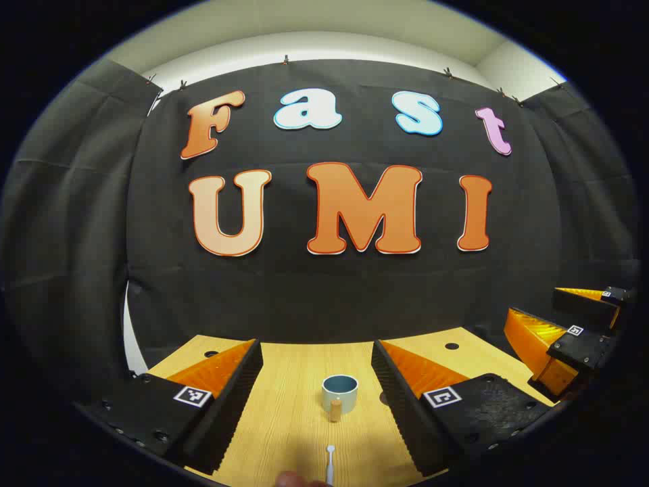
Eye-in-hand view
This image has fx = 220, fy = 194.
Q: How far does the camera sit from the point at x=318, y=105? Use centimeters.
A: 67.0cm
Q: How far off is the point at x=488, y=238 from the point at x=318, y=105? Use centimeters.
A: 89.1cm
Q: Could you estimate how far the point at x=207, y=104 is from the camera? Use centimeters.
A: 66.1cm
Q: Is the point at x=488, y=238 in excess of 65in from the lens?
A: no
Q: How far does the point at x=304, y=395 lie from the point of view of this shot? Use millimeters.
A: 444mm
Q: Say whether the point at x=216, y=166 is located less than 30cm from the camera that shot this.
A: no
